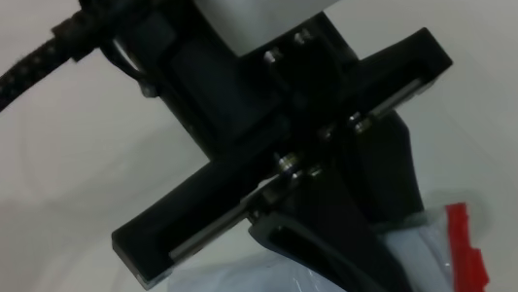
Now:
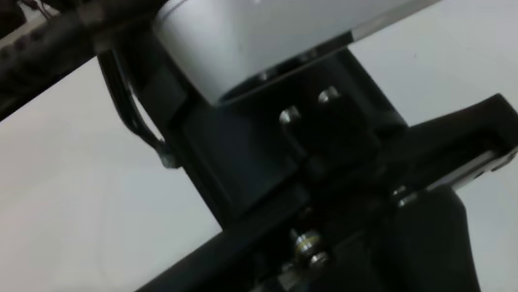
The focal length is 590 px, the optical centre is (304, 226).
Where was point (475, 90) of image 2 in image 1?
[400, 33]
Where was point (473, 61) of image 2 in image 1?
[398, 4]
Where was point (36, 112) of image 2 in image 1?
out of view
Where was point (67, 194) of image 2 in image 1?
out of view
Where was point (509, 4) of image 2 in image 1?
out of view
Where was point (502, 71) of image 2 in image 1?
[425, 16]
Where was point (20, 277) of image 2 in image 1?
out of view
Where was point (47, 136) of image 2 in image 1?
out of view
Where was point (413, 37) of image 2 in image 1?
out of view
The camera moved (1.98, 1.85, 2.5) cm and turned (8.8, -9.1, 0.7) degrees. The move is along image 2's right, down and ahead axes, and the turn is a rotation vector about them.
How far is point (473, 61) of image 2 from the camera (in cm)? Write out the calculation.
Match in image 1: (398, 4)
Lens distortion: small
Without the rotation = (398, 4) rotated by (-8.8, 9.1, -0.7) degrees = (489, 95)
Disparity in y = 95 - 61 = 34 px
Pixels from centre = 95 - 226 = -131 px
Depth = (focal length · move down - pixels from centre · move ahead) / disparity = (590 · 1.85 - (-131) · 2.5) / 34 = (1091.5 - (-327.5)) / 34 = 1419 / 34 = 41.7 cm
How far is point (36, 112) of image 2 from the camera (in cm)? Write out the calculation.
Match in image 1: out of view, so can't triangulate
Estimated depth ≈ 62.4 cm
